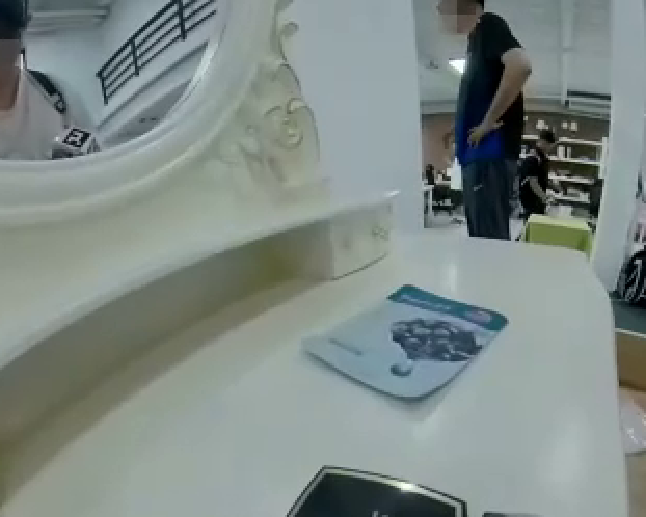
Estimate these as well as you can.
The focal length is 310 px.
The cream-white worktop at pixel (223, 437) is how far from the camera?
160 millimeters
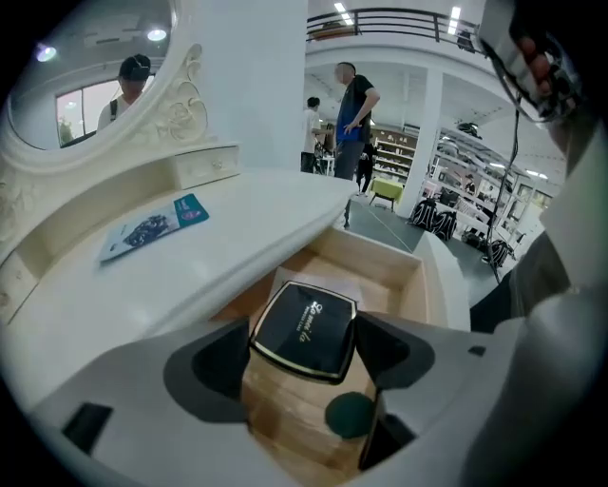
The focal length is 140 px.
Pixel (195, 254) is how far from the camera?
101 millimeters
